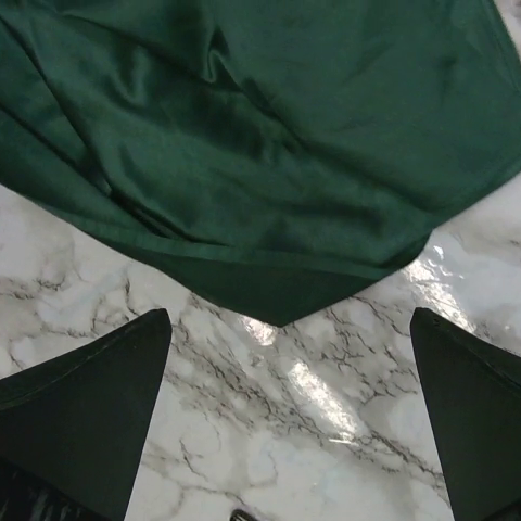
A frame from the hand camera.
Could you tell me how far to the left or right the cloth at <275, 152> is from the fingers? (Unit: centimeters)

1.0cm left.

If the gripper moves 0.7cm in the direction it points, is it still short of the marble, or not?

Yes.

tcp to the cloth at <275, 152> along the approach axis, how far
(Unit: centimeters)

Roughly 12.1cm.

